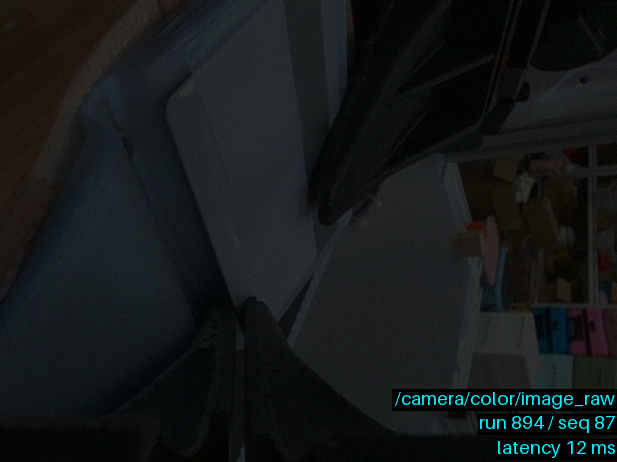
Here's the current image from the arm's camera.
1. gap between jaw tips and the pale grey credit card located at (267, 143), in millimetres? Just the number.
49
